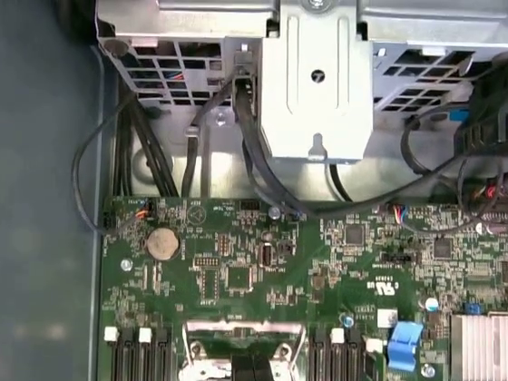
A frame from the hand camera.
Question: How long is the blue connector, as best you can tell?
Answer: 3.2cm

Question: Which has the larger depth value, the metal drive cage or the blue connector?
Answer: The blue connector

